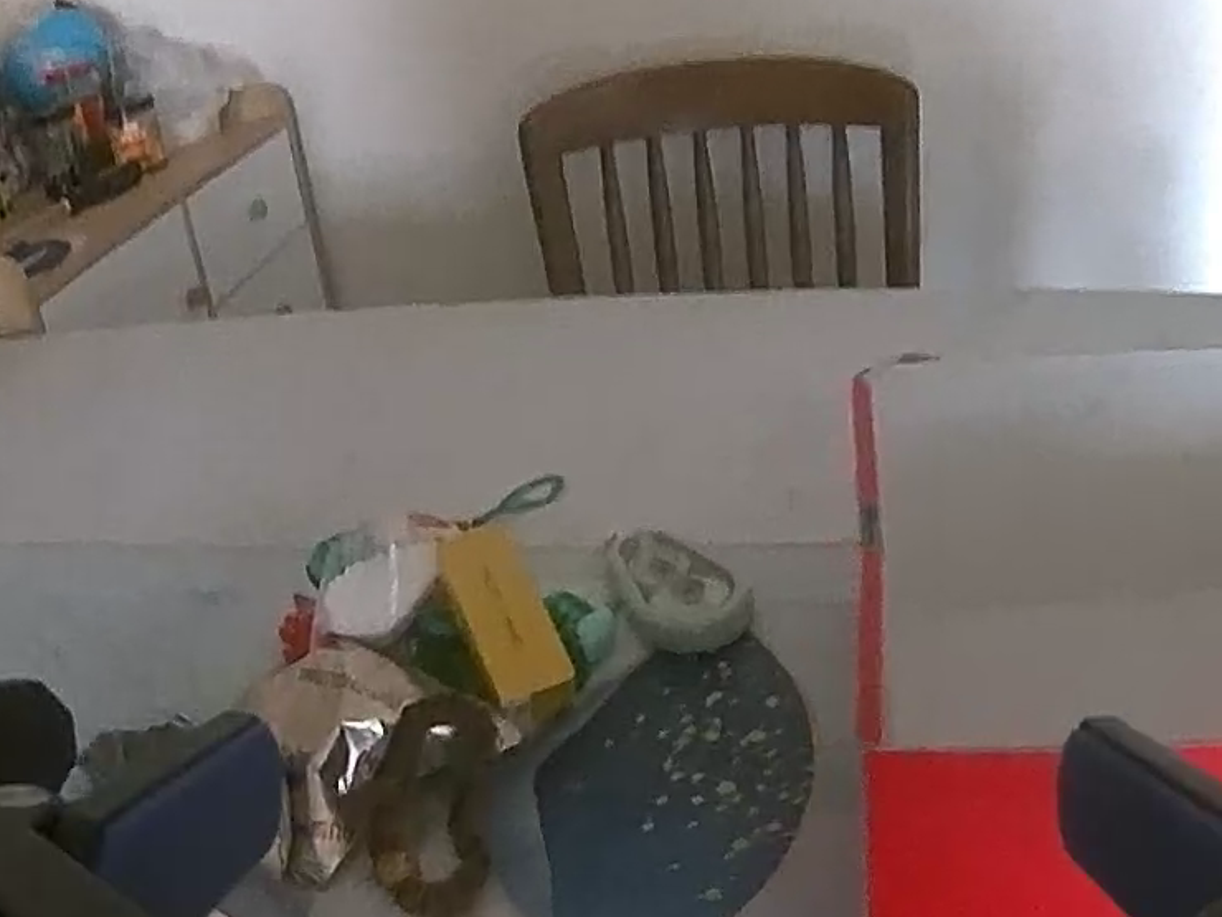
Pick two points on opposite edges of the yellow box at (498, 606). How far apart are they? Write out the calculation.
Physical size ≈ 7.9 cm
Edges: (464, 530), (548, 713)
Size in the image = √((548 − 464)² + (713 − 530)²) = 201 px
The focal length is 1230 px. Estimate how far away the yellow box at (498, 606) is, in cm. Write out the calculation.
Distance = focal length × physical size / size in the image = 1230 × 7.9 / 201 = 48.3 cm
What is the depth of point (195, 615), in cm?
56.1
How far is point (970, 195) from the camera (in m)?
1.455
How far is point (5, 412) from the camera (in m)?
0.815
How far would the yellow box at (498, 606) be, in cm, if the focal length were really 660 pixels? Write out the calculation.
Distance = focal length × physical size / size in the image = 660 × 7.9 / 201 = 25.9 cm
